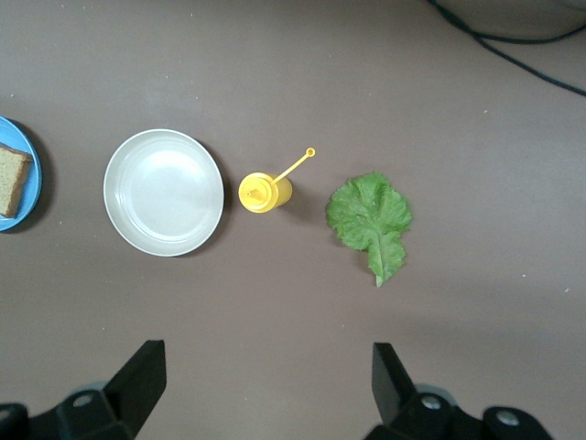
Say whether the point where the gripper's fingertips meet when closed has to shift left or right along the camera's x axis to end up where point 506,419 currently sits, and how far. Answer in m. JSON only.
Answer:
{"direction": "right", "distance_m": 0.068}

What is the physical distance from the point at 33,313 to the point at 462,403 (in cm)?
75.2

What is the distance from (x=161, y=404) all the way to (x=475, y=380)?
1.738 feet

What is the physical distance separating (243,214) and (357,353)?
28.8 centimetres

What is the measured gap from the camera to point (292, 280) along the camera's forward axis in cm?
56.8

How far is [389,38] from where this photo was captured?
1.673 feet

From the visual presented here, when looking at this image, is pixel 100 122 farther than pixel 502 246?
Yes

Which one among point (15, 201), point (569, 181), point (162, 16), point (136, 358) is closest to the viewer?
point (136, 358)

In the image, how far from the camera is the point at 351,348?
56.9cm

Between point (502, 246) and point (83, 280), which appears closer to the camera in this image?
point (502, 246)

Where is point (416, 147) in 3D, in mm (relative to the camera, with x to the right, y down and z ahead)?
(179, -110, 524)

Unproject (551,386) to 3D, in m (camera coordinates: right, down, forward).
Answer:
(0.391, 0.252, 0.536)

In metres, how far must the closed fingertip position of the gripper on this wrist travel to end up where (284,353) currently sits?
0.449

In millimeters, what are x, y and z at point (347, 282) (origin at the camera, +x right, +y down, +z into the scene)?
(82, 96, 558)

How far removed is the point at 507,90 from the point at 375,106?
18.5cm

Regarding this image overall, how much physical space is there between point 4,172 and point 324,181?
0.525 metres

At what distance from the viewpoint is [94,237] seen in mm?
603

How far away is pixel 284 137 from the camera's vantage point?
1.787 ft

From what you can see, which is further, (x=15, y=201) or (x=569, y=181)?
(x=15, y=201)

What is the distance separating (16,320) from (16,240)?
0.148 meters

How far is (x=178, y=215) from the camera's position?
57.4cm

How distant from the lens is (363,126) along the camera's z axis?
0.529 metres

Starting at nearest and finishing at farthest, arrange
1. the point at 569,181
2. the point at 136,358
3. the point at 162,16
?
the point at 136,358, the point at 569,181, the point at 162,16

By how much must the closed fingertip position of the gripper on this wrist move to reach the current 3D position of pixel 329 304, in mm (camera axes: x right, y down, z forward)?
(65, 73, 402)

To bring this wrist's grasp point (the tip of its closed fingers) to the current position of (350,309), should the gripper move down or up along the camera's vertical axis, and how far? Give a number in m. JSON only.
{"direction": "down", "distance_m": 0.080}

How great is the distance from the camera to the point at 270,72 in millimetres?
536

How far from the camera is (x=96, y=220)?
1.965 ft
